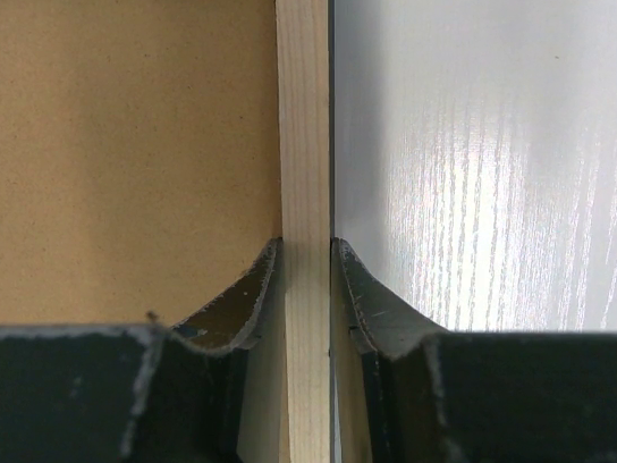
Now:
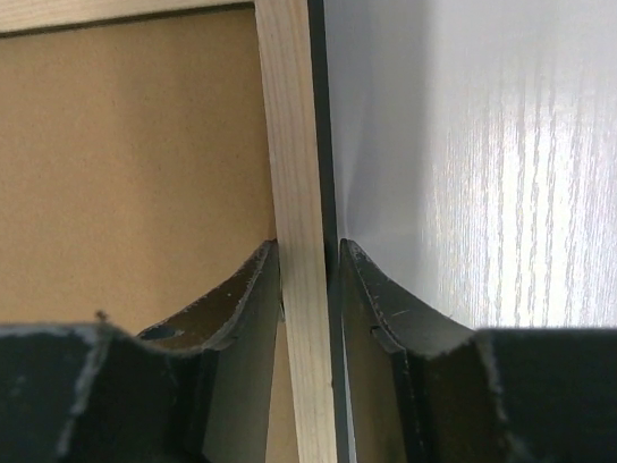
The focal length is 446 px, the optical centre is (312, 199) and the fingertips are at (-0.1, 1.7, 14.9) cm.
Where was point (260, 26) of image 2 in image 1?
out of view
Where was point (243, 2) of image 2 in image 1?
out of view
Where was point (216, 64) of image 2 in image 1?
[229, 20]
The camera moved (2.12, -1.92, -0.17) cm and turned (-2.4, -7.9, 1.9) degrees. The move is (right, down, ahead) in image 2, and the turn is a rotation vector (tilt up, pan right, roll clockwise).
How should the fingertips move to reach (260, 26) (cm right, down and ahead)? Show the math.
Match in image 1: out of view, so can't triangulate
Depth by eye ≈ 13.1 cm
Right of the camera = (x − centre x) × depth ÷ focal length = (260 − 312) × 13.1 ÷ 446 = -1.5 cm
Down from the camera = (y − centre y) × depth ÷ focal length = (26 − 199) × 13.1 ÷ 446 = -5.1 cm
Offset = (right, down, depth) − fingertips = (-1.5, -5.1, 13.1) − (-0.1, 1.7, 14.9) = (-1.4, -6.8, -1.8) cm
Between the fingers? no
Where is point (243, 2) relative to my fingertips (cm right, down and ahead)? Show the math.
Match in image 1: out of view, so can't triangulate
Depth by eye ≈ 13.2 cm
Right of the camera = (x − centre x) × depth ÷ focal length = (243 − 312) × 13.2 ÷ 446 = -2.0 cm
Down from the camera = (y − centre y) × depth ÷ focal length = (2 − 199) × 13.2 ÷ 446 = -5.8 cm
Offset = (right, down, depth) − fingertips = (-2.0, -5.8, 13.2) − (-0.1, 1.7, 14.9) = (-1.9, -7.5, -1.7) cm
Between the fingers? no
